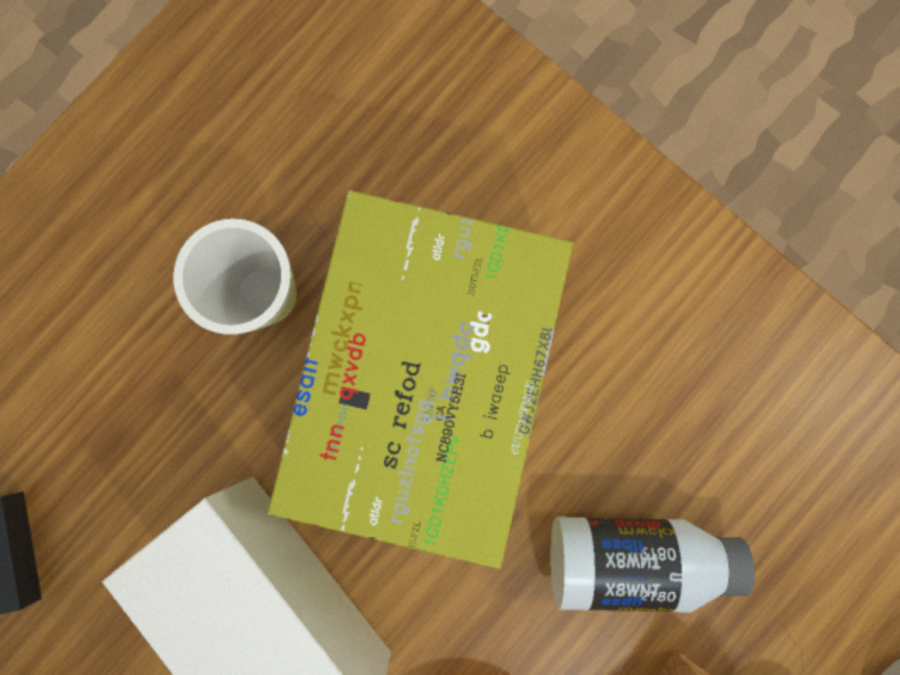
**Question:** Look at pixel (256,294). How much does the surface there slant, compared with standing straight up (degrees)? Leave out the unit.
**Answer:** 90

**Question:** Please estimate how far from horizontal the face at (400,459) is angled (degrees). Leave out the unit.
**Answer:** 0

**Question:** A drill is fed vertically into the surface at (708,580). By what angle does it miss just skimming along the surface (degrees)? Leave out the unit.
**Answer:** 62

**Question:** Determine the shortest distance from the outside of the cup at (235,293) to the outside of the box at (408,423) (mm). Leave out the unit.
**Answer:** 21

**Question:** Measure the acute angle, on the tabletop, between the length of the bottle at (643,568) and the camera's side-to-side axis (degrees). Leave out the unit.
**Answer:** 1

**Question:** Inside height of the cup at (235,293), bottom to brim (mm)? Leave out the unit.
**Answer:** 61

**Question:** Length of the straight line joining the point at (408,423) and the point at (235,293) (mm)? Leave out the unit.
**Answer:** 148

